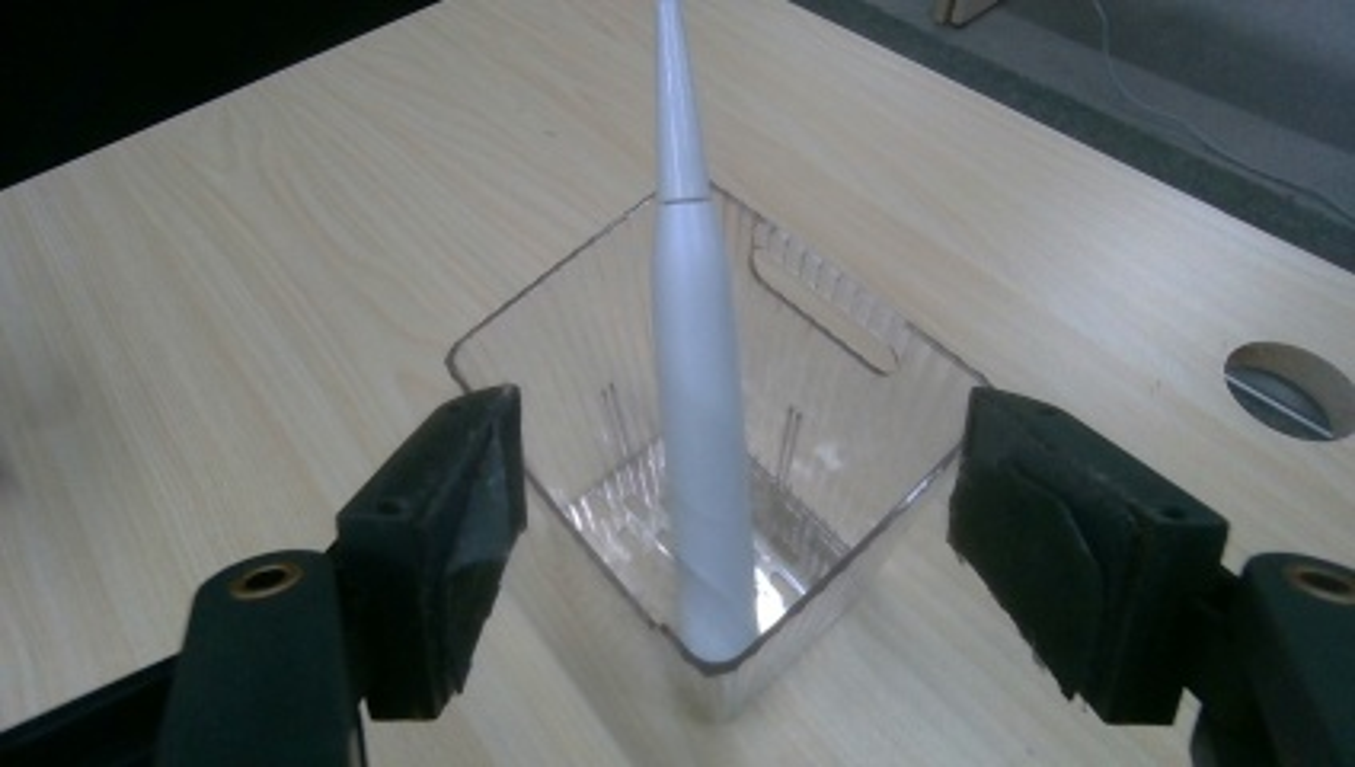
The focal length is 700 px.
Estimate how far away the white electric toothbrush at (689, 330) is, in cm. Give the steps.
Real size ≈ 2.4 cm
Edge pixels: (651, 334), (734, 327)
Size in pixels = √((734 − 651)² + (334 − 327)²) = 83 px
Distance = focal length × real size / size in pixels = 700 × 2.4 / 83 = 20.2 cm
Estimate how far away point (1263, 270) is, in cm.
32.3
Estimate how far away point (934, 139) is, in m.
0.386
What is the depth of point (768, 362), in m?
0.230
